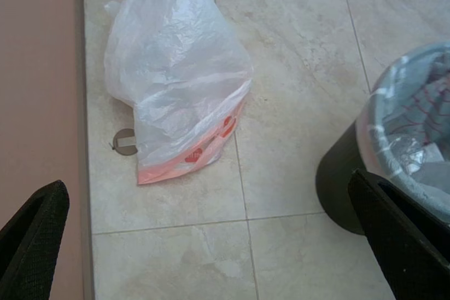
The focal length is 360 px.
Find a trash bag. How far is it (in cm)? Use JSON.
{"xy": [178, 67], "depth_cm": 62.0}
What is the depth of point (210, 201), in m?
0.694
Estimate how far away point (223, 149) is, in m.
0.722
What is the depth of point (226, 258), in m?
0.667
